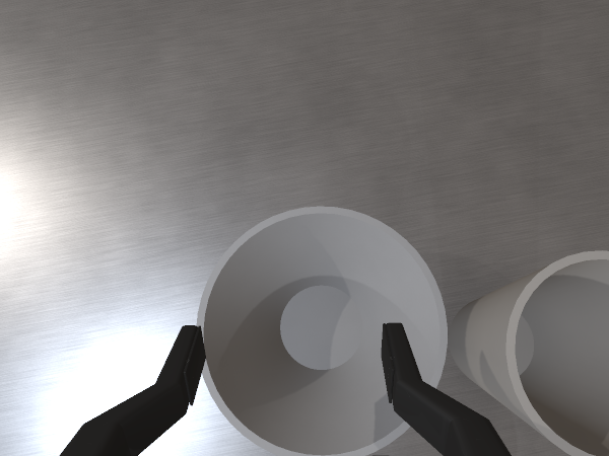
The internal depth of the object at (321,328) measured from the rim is 5.2 centimetres.
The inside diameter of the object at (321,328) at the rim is 10.7 centimetres.
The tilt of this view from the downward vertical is 11 deg.
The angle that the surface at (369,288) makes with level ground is 59 deg.
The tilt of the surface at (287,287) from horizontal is 59 deg.
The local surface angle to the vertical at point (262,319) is 31 deg.
